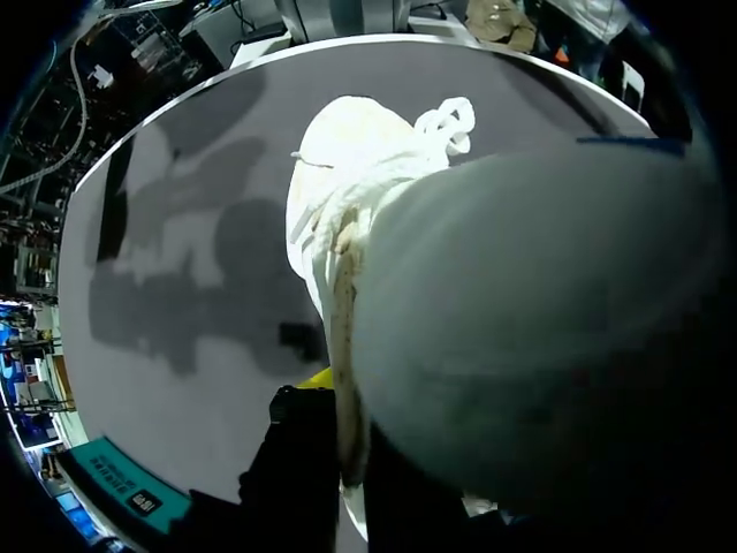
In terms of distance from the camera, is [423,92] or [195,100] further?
[195,100]

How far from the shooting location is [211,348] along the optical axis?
0.185m

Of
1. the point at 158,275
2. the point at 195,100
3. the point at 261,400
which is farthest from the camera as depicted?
the point at 195,100

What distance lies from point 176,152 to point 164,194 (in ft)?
0.193

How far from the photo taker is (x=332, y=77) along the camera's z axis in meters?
0.201

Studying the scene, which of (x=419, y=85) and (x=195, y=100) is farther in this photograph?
(x=195, y=100)

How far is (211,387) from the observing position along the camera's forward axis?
7.16 inches

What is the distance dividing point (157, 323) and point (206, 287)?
92mm

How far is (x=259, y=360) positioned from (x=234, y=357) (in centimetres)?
2.6

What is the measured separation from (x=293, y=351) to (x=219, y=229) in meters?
0.128

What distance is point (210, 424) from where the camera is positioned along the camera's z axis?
17.9 centimetres

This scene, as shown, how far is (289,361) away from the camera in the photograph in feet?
0.584

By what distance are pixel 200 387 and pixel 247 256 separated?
0.140 m

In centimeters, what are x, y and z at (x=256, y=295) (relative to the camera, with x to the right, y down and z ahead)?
(-8.5, 1.6, 18.5)

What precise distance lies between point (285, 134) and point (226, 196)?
81 mm

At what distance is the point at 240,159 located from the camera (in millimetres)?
199

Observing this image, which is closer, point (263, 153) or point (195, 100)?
point (263, 153)

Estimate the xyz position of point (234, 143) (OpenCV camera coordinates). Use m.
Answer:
(-0.132, -0.138, 0.202)

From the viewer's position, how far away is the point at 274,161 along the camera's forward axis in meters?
0.195

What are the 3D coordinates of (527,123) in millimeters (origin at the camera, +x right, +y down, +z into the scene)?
(180, -164, 177)

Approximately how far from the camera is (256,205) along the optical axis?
0.192 m

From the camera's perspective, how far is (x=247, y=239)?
190mm

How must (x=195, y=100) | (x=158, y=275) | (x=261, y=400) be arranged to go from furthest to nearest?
(x=195, y=100) → (x=158, y=275) → (x=261, y=400)
